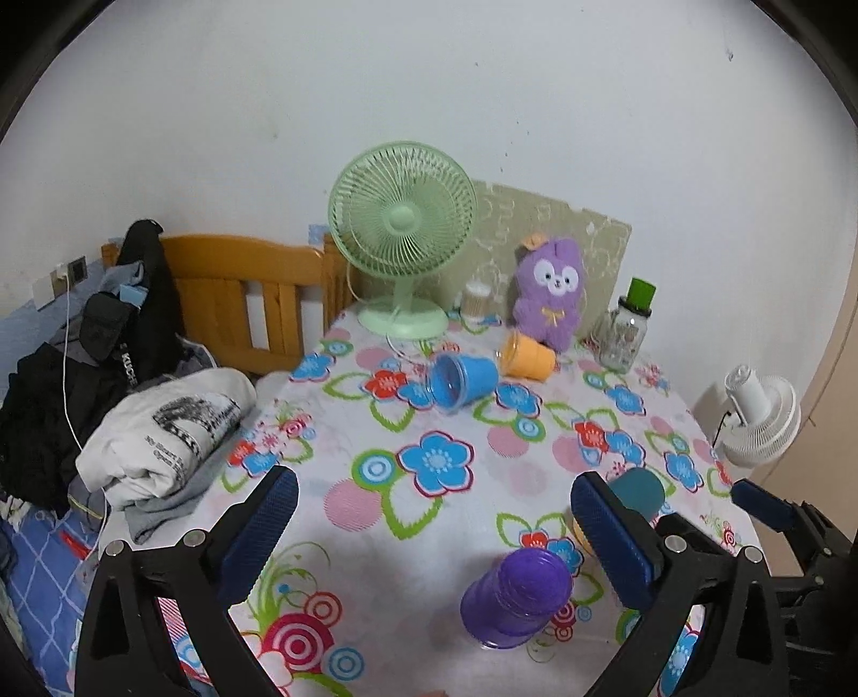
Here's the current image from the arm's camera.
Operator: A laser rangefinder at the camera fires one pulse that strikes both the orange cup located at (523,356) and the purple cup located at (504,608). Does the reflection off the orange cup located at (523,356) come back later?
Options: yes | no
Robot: yes
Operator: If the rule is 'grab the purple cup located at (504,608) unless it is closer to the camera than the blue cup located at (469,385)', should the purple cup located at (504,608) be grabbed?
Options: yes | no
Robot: no
